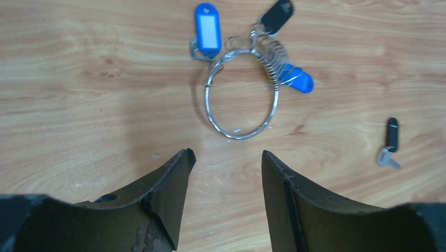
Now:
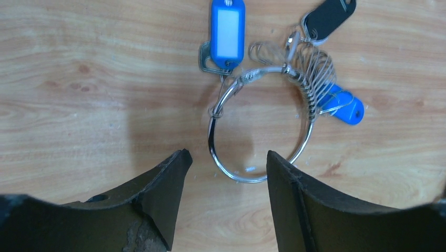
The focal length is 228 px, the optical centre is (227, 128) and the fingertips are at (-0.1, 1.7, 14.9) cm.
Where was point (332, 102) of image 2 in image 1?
[289, 75]
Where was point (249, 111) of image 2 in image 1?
[230, 86]
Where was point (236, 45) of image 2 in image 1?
[215, 39]
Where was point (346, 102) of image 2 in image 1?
[298, 74]
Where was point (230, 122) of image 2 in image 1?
[217, 96]
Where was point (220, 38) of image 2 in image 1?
[203, 35]
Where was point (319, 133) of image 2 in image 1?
[284, 101]
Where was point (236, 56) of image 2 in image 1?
[216, 47]
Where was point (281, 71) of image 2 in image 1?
[248, 52]
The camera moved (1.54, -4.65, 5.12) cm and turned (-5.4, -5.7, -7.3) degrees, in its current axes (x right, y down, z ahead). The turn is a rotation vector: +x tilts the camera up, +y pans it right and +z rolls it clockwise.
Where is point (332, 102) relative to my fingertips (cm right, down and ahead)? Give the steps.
Same point in image 1: (289, 75)
Lens distortion: small
Without the rotation = (289, 75) rotated by (5.4, 5.7, 7.3) degrees = (324, 60)
Parallax in y = 60 - 102 = -42 px
Pixels from centre = 60 - 128 = -68 px
Depth = (focal length · move down - pixels from centre · move ahead) / parallax = (228 · (-4.65) - (-68) · 5.12) / (-42) = (-1060.2 - (-348.16)) / (-42) = -712.04 / (-42) = 17.0 cm
Right of the camera = (x - centre x) · depth / focal length = (332 - 227) · 17.0 / 228 = 7.8 cm
Down from the camera = (y - centre y) · depth / focal length = (102 - 128) · 17.0 / 228 = -1.9 cm
From the fingertips = (right, down, depth) - fingertips = (7.8, -1.9, 17.0) - (-0.1, 1.7, 14.9) = (7.9, -3.6, 2.1) cm
Between the fingers? no
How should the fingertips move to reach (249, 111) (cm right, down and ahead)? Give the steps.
Same point in image 1: (230, 86)
Lens distortion: small
Without the rotation = (230, 86) rotated by (5.4, 5.7, 7.3) degrees = (260, 65)
Parallax in y = 65 - 111 = -46 px
Pixels from centre = 65 - 128 = -63 px
Depth = (focal length · move down - pixels from centre · move ahead) / parallax = (228 · (-4.65) - (-63) · 5.12) / (-46) = (-1060.2 - (-322.56)) / (-46) = -737.64 / (-46) = 16.0 cm
Right of the camera = (x - centre x) · depth / focal length = (249 - 227) · 16.0 / 228 = 1.5 cm
Down from the camera = (y - centre y) · depth / focal length = (111 - 128) · 16.0 / 228 = -1.2 cm
From the fingertips = (right, down, depth) - fingertips = (1.5, -1.2, 16.0) - (-0.1, 1.7, 14.9) = (1.6, -2.9, 1.1) cm
Between the fingers? no
